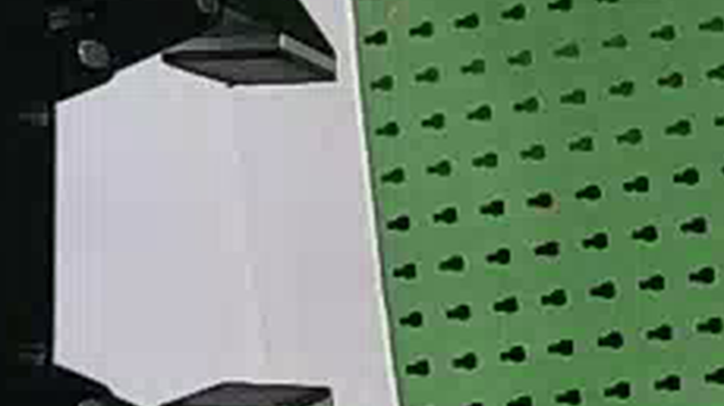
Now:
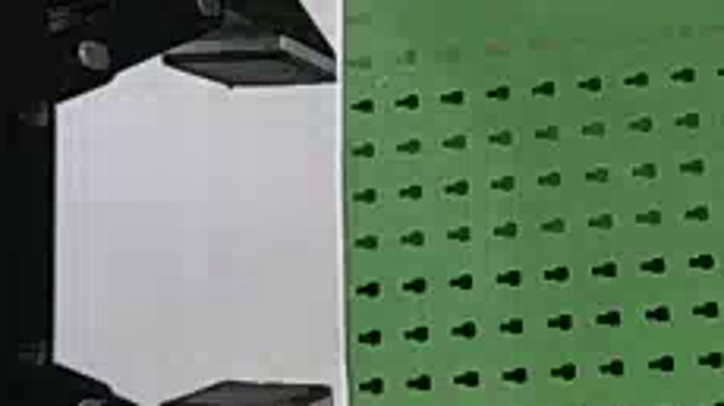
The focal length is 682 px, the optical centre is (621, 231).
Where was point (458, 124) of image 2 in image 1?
[474, 48]
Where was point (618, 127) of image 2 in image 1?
[640, 38]
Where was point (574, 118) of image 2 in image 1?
[593, 32]
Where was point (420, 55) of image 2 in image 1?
out of view
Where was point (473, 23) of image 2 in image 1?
out of view
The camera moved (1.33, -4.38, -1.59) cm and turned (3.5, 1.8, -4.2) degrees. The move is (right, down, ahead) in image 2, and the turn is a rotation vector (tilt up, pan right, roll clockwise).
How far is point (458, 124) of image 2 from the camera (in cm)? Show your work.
Match in image 1: (474, 48)
Lens distortion: small
Without the rotation = (474, 48) rotated by (-3.5, -1.8, 4.2) degrees = (466, 80)
Shift in y = 80 - 124 = -44 px
Pixels from centre = 80 - 231 = -151 px
Depth = (focal length * move down - pixels from centre * move ahead) / shift = (682 * (-4.38) - (-151) * (-1.59)) / (-44) = (-2987.16 - 240.09) / (-44) = -3227.25 / (-44) = 73.3 cm
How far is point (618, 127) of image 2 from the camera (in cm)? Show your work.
Match in image 1: (640, 38)
Lens distortion: small
Without the rotation = (640, 38) rotated by (-3.5, -1.8, 4.2) degrees = (631, 83)
Shift in y = 83 - 127 = -44 px
Pixels from centre = 83 - 231 = -148 px
Depth = (focal length * move down - pixels from centre * move ahead) / shift = (682 * (-4.38) - (-148) * (-1.59)) / (-44) = (-2987.16 - 235.32) / (-44) = -3222.48 / (-44) = 73.2 cm
